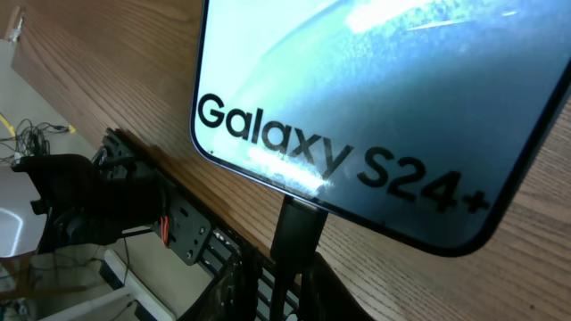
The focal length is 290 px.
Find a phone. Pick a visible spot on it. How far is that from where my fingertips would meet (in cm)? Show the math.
Where the fingertips would meet: pixel (282, 265), depth ≈ 9.5 cm
Phone: pixel (377, 103), depth ≈ 5.7 cm
Ahead = object depth - fingertip depth = 5.7 - 9.5 = -3.8 cm
Right of the fingertips ≈ 1.9 cm
Down from the fingertips ≈ -4.6 cm
Distance = sqrt(ahead^2 + right^2 + down^2) = sqrt((-3.8)^2 + 1.9^2 + (-4.6)^2) = 6.3 cm
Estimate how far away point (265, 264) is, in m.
0.328
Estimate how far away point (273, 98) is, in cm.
6.6
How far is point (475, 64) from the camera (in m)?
0.049
